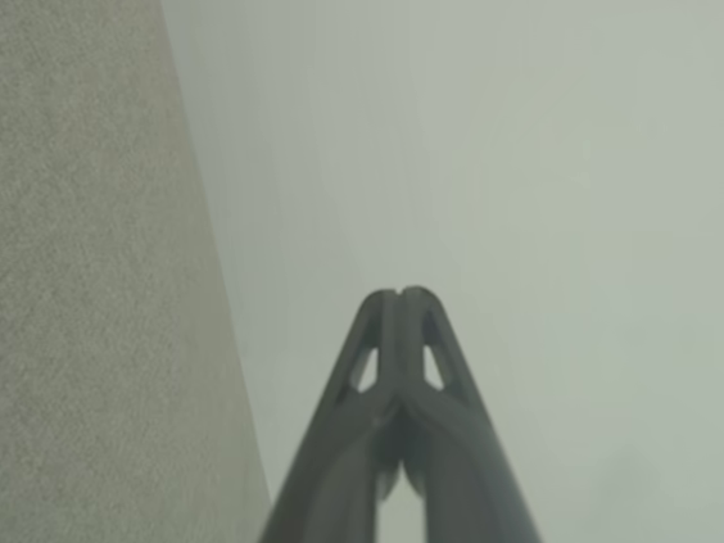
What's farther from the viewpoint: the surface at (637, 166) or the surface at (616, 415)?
The surface at (616, 415).

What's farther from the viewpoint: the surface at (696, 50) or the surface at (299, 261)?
The surface at (299, 261).

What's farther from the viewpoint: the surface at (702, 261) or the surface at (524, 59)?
The surface at (702, 261).

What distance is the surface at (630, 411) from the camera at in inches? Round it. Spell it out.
Thirty-two inches.

